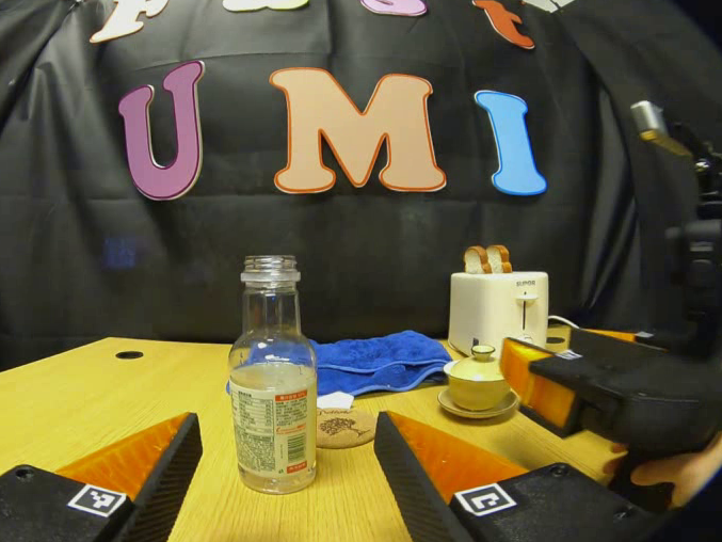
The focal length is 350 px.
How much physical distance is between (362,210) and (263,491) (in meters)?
0.581

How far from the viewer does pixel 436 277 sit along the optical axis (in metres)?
0.699

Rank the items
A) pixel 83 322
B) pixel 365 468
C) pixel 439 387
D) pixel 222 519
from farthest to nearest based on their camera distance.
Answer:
pixel 83 322
pixel 439 387
pixel 365 468
pixel 222 519

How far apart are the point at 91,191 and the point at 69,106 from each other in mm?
321

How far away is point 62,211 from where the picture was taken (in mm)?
557

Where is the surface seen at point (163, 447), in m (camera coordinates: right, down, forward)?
(-0.062, 0.069, 0.085)

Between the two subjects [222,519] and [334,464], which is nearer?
[222,519]

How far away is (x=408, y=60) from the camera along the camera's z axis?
0.683 m

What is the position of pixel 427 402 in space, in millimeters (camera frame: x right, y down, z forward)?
(86, 177, 378)

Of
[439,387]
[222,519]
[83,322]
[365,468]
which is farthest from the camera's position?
[83,322]

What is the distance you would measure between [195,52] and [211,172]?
0.383 m

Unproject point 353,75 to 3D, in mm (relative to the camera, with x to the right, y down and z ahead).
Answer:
(8, -496, 653)

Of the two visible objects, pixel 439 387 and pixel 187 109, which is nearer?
pixel 439 387

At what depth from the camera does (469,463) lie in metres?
0.091

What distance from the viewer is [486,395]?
0.312 metres

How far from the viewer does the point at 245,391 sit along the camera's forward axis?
19.1 centimetres

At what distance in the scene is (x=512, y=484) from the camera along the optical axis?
6.7 cm

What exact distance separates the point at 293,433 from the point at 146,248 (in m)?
0.606

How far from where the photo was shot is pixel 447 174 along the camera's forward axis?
687 millimetres

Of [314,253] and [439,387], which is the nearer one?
[439,387]

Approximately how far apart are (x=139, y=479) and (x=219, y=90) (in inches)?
31.06

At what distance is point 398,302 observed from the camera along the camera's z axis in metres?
0.689

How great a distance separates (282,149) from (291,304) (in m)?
0.533
